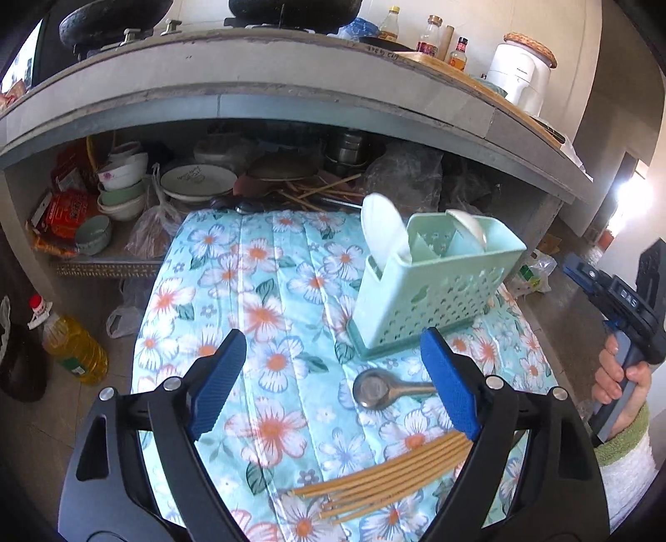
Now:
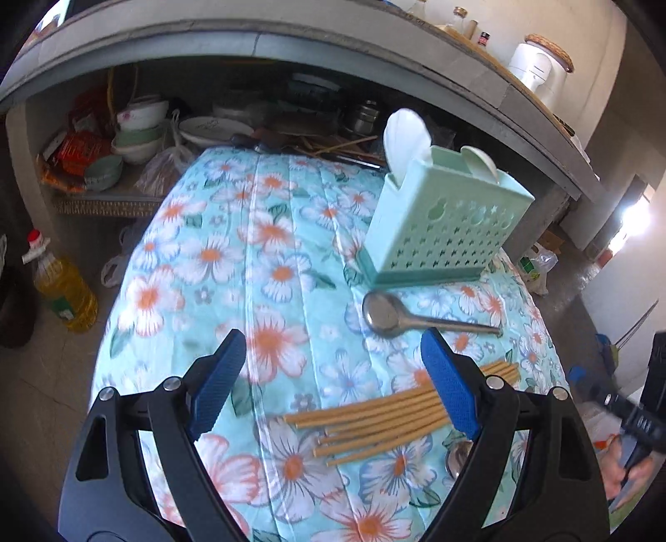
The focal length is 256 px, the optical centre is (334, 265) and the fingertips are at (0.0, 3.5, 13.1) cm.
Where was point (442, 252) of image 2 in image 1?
[430, 319]
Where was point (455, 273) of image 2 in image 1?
[446, 328]
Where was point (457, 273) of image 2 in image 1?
[448, 328]
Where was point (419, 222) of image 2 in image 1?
[403, 307]
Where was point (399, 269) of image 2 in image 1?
[388, 342]
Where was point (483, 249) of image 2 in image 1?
[474, 303]
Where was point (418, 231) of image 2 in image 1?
[402, 313]
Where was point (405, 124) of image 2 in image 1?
[380, 215]
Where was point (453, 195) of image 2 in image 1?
[436, 279]
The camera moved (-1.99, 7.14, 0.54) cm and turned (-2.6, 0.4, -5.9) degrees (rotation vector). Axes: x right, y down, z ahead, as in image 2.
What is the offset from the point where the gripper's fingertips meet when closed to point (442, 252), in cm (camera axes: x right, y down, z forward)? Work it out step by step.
Same point in image 1: (430, 319)
Lens distortion: too large to triangulate
Depth ≈ 26.4 cm
Right of the camera ≈ 11.9 cm
Down from the camera ≈ -1.5 cm
Offset = (right, down, depth) - fingertips = (11.9, -1.5, 26.4) - (0.0, 3.5, 13.1) = (11.9, -5.0, 13.3) cm
Would the fingertips close on that exact spot? no
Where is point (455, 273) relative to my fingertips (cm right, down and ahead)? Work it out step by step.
Same point in image 1: (446, 328)
Lens distortion: too large to triangulate
Depth ≈ 29.6 cm
Right of the camera ≈ 15.2 cm
Down from the camera ≈ 1.0 cm
Offset = (right, down, depth) - fingertips = (15.2, 1.0, 29.6) - (0.0, 3.5, 13.1) = (15.2, -2.5, 16.5) cm
Would the fingertips close on that exact spot? no
